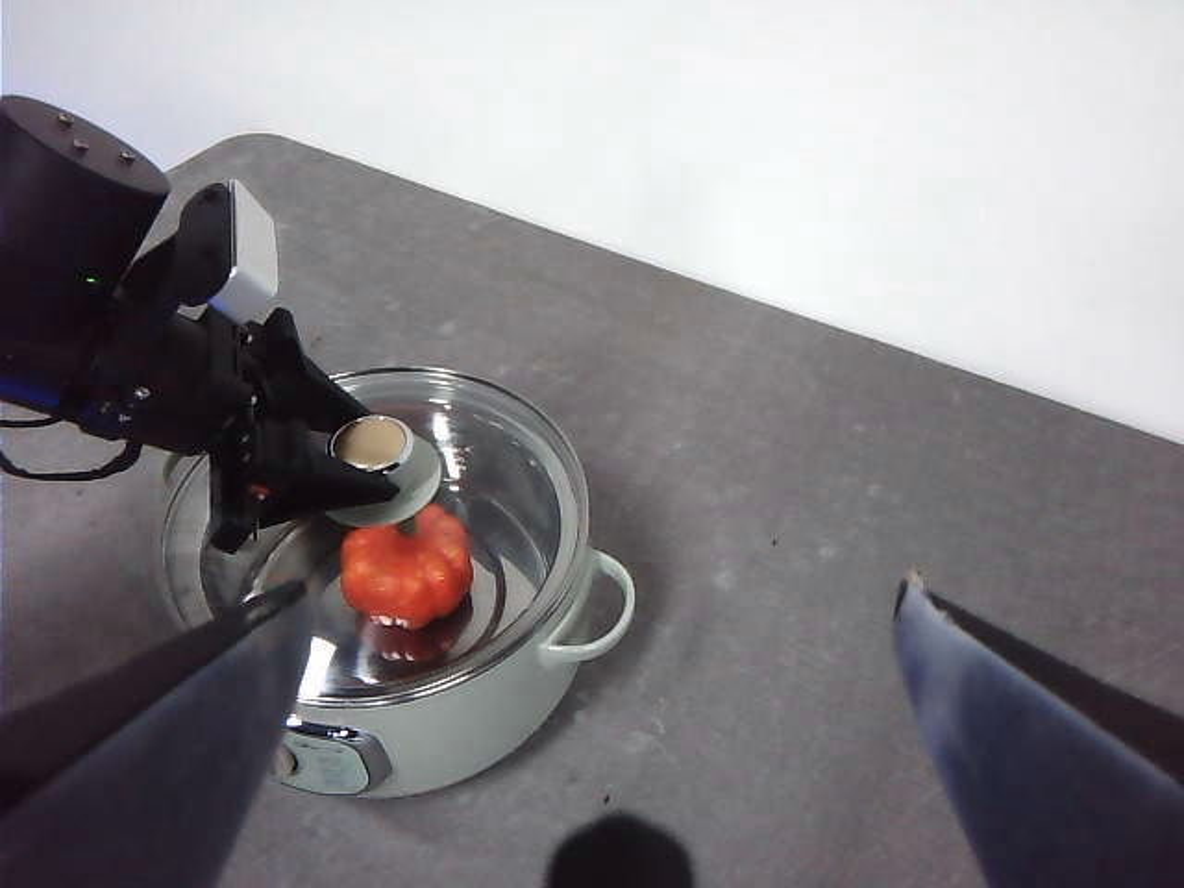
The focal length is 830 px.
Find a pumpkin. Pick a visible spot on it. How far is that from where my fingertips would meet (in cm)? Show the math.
Where the fingertips would meet: at (605, 602), depth: about 13.4 cm
Pumpkin: at (409, 568), depth: about 49.3 cm
Ahead = object depth - fingertip depth = 49.3 - 13.4 = 35.9 cm
Right of the fingertips: about -11.6 cm
Down from the fingertips: about 5.0 cm
Straight-line distance = sqrt(ahead^2 + right^2 + down^2) = sqrt(35.9^2 + (-11.6)^2 + 5.0^2) = 38.1 cm
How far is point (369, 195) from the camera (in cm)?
95.5
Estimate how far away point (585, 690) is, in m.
0.562
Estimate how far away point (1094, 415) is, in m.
0.778
